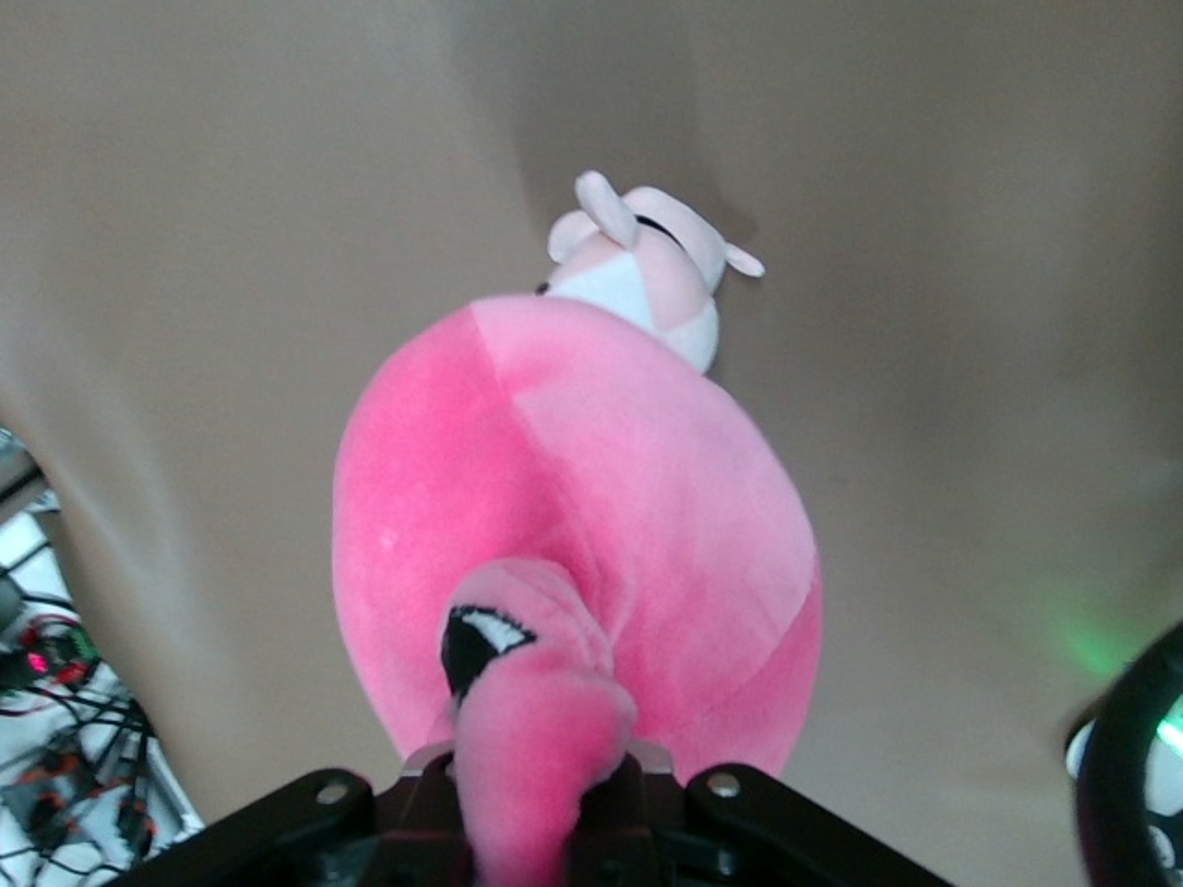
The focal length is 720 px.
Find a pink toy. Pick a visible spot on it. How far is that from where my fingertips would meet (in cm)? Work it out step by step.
Where the fingertips would meet: at (548, 706), depth ≈ 16.4 cm
Pink toy: at (577, 571), depth ≈ 16.1 cm
Ahead = object depth - fingertip depth = 16.1 - 16.4 = -0.3 cm
Right of the fingertips ≈ 0.7 cm
Down from the fingertips ≈ -3.1 cm
Distance = √(ahead² + right² + down²) = √((-0.3)² + 0.7² + (-3.1)²) = 3.2 cm
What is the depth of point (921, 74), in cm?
47.8
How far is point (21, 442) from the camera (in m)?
0.544
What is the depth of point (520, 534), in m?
0.165
